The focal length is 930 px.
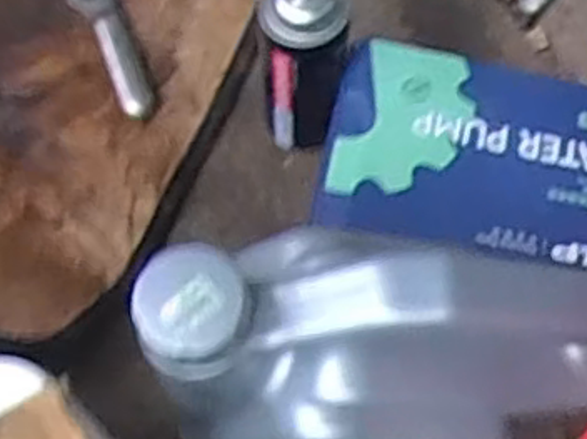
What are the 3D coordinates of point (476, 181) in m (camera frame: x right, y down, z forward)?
(0.115, -0.024, 0.587)

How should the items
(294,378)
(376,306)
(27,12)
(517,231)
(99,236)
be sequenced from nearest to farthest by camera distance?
(376,306) < (294,378) < (517,231) < (99,236) < (27,12)

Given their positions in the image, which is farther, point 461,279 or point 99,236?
point 99,236

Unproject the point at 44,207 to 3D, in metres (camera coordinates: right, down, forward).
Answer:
(-0.179, -0.008, 0.679)

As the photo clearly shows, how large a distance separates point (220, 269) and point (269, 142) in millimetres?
356

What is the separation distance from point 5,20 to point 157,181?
195 millimetres

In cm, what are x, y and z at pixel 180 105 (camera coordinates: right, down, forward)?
(-8.8, -8.8, 73.4)

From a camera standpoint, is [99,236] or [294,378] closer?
[294,378]

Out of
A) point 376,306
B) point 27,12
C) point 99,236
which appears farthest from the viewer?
point 27,12

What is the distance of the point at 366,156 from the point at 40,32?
1.065ft

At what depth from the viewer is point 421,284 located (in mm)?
365

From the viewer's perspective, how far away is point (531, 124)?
0.598 metres

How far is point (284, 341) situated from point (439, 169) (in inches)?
9.52

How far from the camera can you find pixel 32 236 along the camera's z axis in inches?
26.22

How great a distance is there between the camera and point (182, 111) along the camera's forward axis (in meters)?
0.732

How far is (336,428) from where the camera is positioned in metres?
0.398

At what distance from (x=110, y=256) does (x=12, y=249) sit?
68 mm

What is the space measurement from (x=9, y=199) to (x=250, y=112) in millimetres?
188

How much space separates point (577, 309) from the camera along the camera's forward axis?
15.34 inches

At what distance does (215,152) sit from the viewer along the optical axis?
28.11 inches

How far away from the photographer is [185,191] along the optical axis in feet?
2.311

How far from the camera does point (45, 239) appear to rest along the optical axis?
2.197 feet

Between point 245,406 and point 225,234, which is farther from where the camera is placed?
point 225,234
